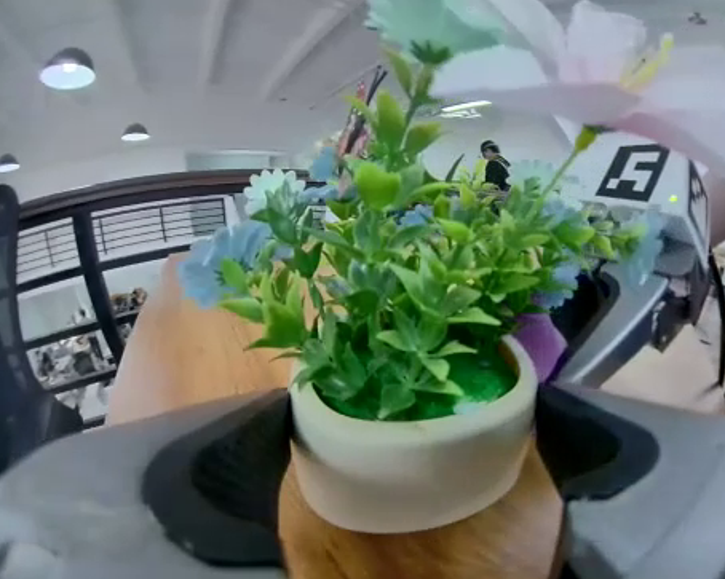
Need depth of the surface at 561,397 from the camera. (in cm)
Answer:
about 6.8 cm
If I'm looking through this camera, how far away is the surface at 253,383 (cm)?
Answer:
about 19.9 cm
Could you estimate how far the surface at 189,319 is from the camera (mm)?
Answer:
about 296 mm
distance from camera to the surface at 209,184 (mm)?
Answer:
about 674 mm
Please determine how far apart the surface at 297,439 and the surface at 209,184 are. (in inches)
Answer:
about 32.8 in
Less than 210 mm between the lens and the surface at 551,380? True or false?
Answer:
true
